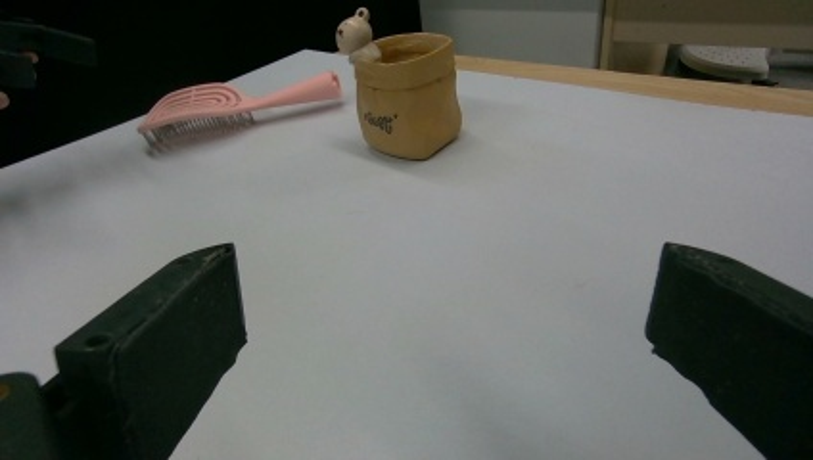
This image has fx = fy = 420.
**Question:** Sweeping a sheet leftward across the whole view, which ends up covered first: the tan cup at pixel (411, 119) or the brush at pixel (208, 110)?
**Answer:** The tan cup.

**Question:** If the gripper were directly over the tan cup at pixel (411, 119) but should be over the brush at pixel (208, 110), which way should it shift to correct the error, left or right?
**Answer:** Left.

